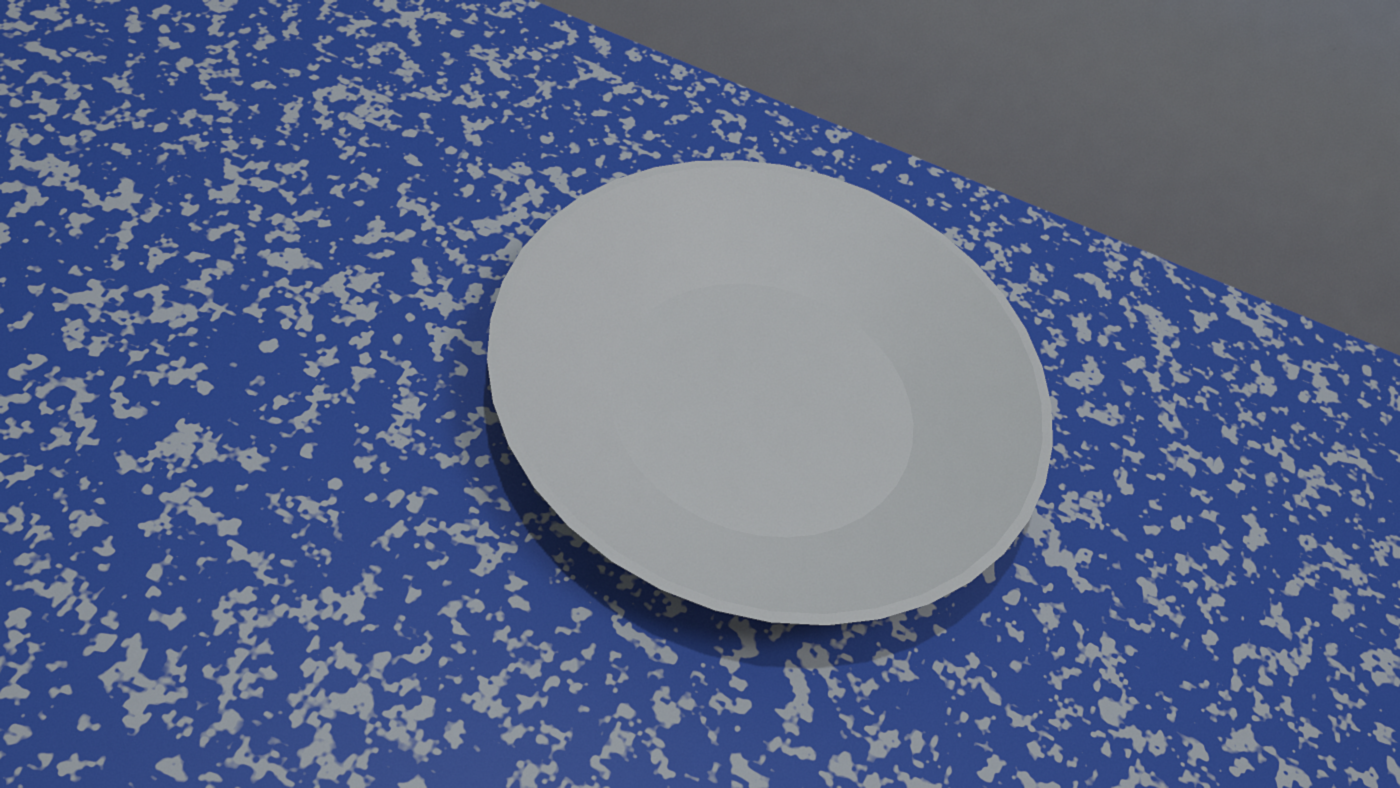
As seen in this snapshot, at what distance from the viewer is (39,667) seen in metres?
0.302

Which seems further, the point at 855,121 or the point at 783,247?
the point at 855,121

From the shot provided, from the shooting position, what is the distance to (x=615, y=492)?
34.5cm

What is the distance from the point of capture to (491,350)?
1.151ft

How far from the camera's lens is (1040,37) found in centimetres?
56.4

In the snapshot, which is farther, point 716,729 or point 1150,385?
point 1150,385

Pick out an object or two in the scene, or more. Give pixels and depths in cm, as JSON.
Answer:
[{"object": "plate", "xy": [770, 392], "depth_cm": 38.3}]

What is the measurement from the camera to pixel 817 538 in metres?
0.355

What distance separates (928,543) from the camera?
349mm

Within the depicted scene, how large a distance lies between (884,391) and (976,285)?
0.045 m

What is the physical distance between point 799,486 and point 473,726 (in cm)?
11.2

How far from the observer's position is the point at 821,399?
385 mm

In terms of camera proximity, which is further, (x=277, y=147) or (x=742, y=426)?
(x=277, y=147)

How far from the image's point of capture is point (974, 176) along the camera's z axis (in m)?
0.630

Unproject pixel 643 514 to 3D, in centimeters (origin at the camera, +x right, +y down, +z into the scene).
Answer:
(-1.5, 3.2, 34.3)

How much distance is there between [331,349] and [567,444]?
0.253 ft

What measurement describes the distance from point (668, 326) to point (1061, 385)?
12.6 centimetres

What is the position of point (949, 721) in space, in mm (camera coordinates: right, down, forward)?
(64, 84, 335)
